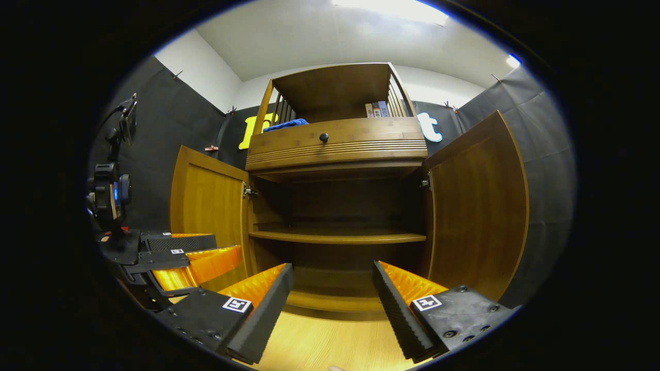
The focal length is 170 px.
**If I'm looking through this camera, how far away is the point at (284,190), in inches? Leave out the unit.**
20.8

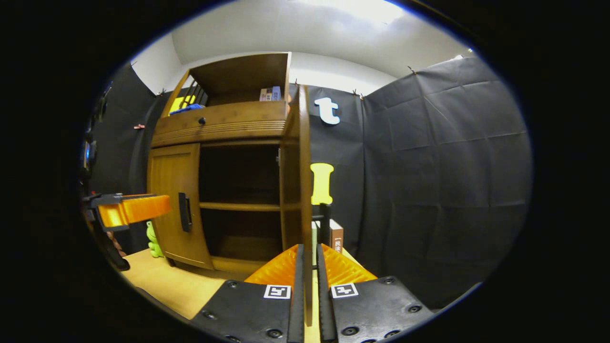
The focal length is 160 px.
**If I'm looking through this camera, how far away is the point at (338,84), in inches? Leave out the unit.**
40.0

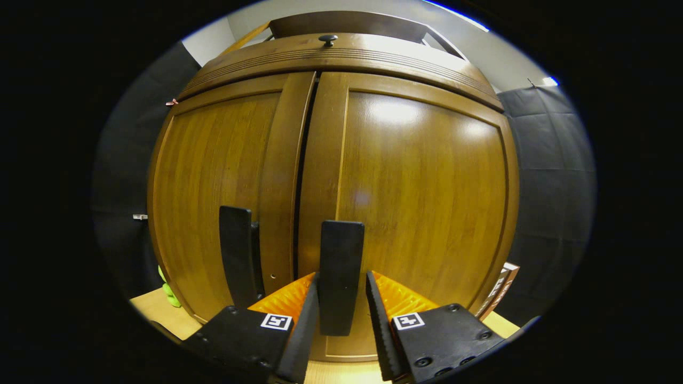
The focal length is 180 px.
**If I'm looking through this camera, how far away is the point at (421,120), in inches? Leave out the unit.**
5.8

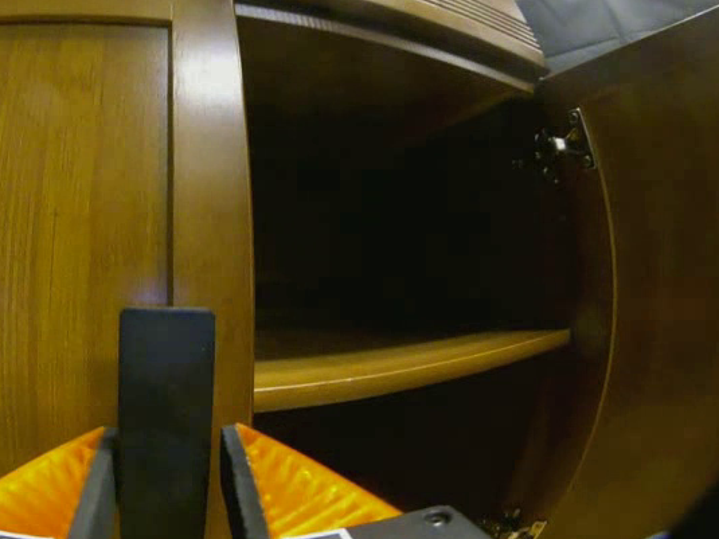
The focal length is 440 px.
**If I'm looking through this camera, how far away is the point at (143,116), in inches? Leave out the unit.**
5.7

